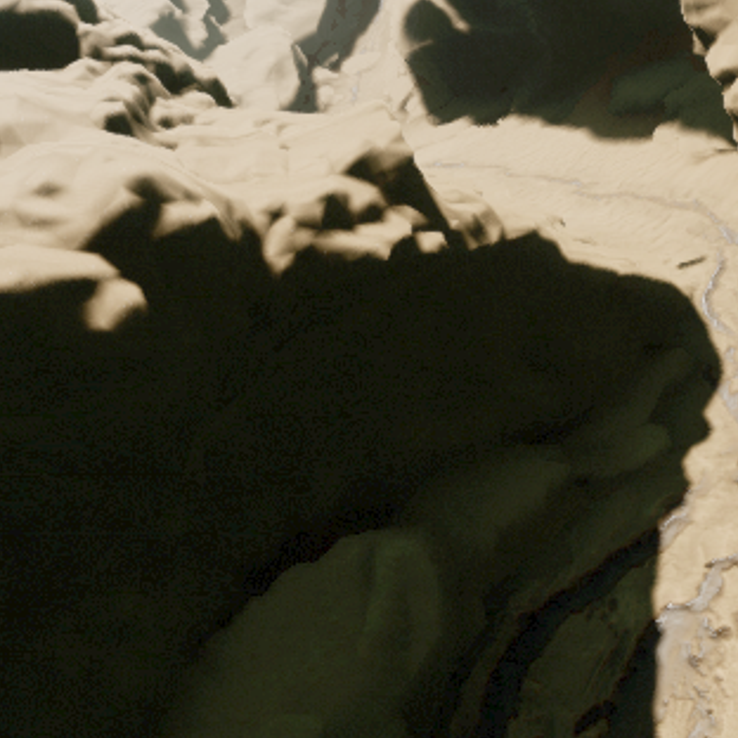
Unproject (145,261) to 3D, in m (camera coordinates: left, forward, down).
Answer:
(2.69, 8.84, -1.27)

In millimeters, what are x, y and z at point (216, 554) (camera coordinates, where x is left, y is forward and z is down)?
(2777, 13237, 3355)

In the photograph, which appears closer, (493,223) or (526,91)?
(493,223)

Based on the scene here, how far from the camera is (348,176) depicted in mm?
12316

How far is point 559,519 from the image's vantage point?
13460mm

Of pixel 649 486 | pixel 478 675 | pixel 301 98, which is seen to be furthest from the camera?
pixel 301 98

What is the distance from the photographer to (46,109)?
11674 mm

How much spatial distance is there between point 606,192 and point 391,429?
46.9 feet

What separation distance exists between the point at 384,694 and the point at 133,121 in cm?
993

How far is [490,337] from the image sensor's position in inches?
559

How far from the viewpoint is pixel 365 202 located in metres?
12.0

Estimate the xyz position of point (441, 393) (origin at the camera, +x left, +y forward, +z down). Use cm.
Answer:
(-126, 1413, 49)

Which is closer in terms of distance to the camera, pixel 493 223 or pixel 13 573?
pixel 13 573

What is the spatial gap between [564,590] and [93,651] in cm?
740

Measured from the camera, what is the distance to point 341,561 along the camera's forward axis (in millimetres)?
12235

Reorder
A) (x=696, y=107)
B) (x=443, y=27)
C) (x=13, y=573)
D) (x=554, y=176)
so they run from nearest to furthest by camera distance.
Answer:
(x=13, y=573)
(x=696, y=107)
(x=554, y=176)
(x=443, y=27)

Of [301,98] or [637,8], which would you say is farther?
[301,98]

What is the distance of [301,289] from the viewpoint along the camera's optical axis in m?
11.1

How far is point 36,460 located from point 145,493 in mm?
1924

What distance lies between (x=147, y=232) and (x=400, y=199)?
508 centimetres

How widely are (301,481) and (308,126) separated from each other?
6476 mm

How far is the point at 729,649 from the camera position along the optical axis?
1059 centimetres

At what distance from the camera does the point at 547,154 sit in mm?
29273
